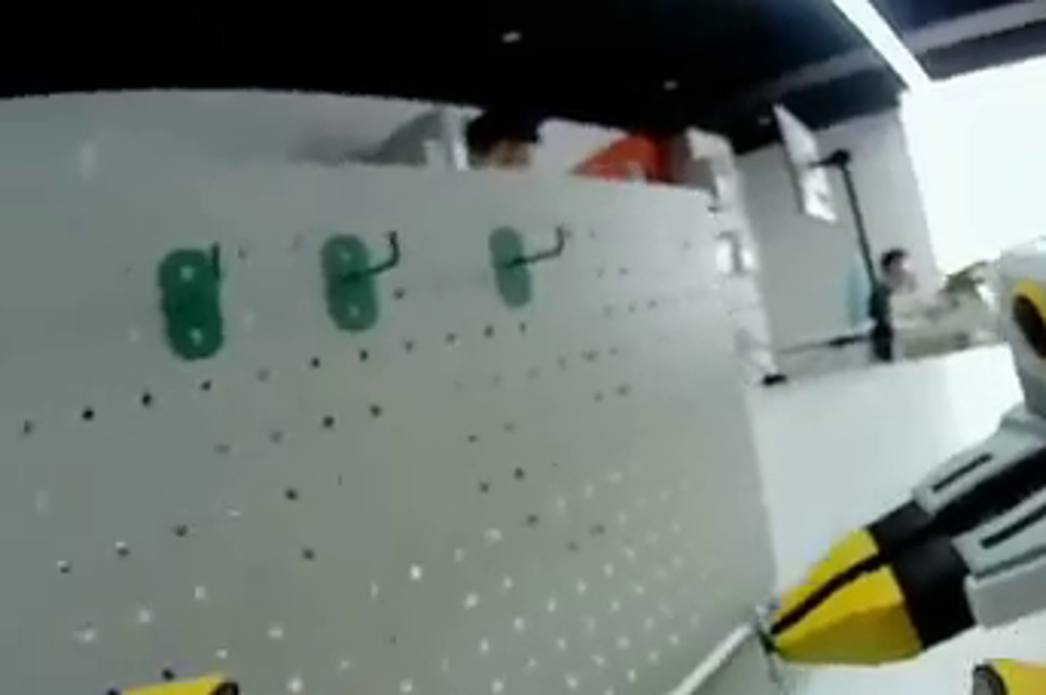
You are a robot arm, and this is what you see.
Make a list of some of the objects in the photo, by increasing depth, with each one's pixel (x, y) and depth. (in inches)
- green pegboard hook: [190, 281]; 8.7 in
- green pegboard hook: [349, 272]; 10.9 in
- green pegboard hook: [510, 263]; 14.1 in

